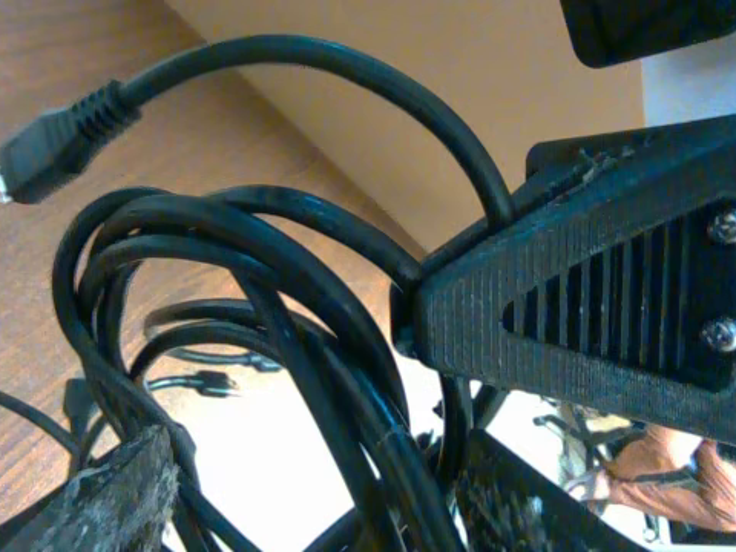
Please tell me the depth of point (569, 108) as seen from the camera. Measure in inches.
The camera is 28 in from point (569, 108).

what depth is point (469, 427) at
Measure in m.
Point (469, 427) sits about 0.10 m away.

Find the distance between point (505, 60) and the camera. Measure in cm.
Looks like 71 cm.

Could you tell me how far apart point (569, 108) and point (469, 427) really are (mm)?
I get 722 mm.

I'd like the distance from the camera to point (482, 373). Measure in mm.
Point (482, 373) sits about 92 mm away.

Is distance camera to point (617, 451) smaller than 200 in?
yes

